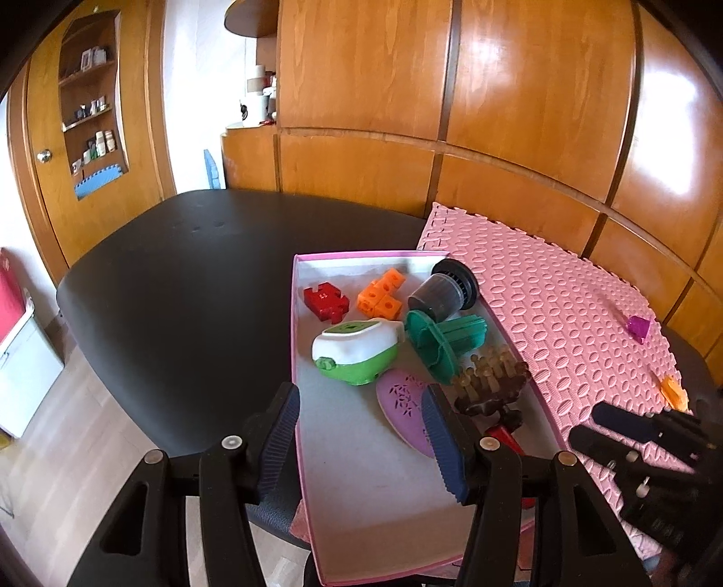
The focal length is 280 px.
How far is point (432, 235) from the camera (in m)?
0.421
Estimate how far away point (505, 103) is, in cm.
34.8
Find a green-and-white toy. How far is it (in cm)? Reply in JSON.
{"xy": [355, 351], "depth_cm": 18.3}
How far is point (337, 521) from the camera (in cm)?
14.1
